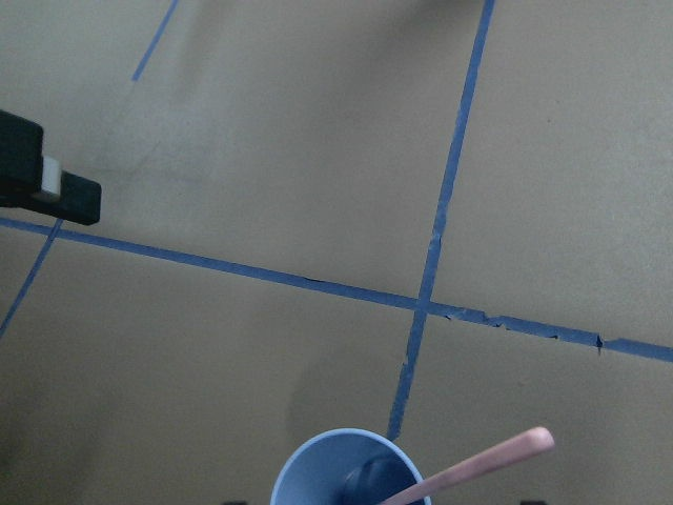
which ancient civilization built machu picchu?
machu picchu was built by the inca.
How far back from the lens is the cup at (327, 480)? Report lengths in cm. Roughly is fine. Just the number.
30
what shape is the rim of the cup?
the rim is round.
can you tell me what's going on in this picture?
a pale blue cup with a pink stick poking out of it sits on a greyish surface marked with blue tape lines, with dark gripper parts at the left edge.
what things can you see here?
a pale blue cup, a pink stick, blue tape lines, black gripper parts
